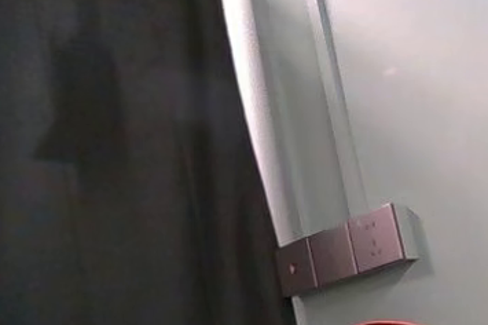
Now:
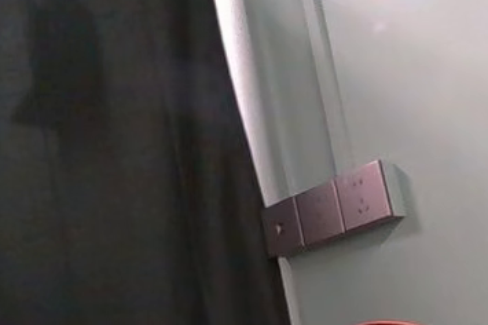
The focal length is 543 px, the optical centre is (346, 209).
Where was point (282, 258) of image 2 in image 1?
[296, 298]
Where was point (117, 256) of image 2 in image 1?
[132, 297]
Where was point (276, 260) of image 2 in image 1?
[290, 300]
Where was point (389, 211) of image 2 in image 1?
[402, 254]
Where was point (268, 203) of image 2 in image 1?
[282, 243]
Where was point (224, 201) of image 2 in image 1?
[238, 240]
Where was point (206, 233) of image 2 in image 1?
[220, 272]
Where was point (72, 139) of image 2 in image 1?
[90, 181]
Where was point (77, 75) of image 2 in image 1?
[96, 118]
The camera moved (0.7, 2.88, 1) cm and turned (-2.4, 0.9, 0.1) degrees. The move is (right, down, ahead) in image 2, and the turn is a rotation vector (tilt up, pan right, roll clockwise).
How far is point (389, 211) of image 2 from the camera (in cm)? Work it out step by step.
In image 1: (402, 254)
Lens distortion: small
Without the rotation = (402, 254) rotated by (2.4, -0.9, -0.1) degrees = (393, 231)
Shift in y = 231 - 211 = 20 px
Pixels from centre = 231 - 209 = 22 px
Depth = (focal length * move down - pixels from centre * move ahead) / shift = (543 * 2.88 - 22 * 1) / 20 = (1563.84 - 22) / 20 = 1541.84 / 20 = 77.1 cm
